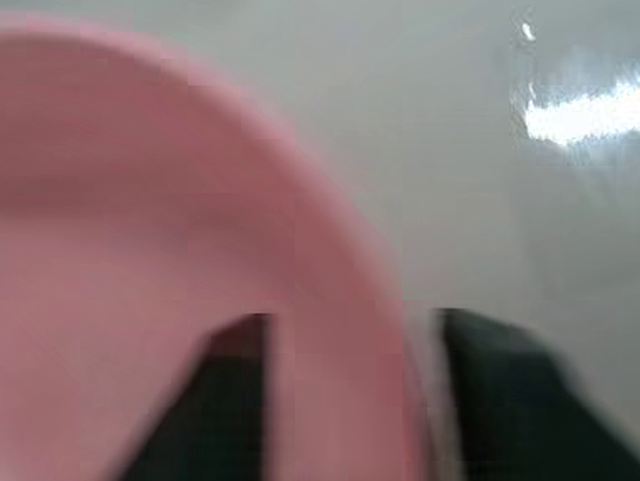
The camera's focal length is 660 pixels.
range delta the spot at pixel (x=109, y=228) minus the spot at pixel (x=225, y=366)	0.047 m
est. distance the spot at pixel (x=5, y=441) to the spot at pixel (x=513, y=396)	0.114 m
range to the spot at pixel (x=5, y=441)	0.137 m
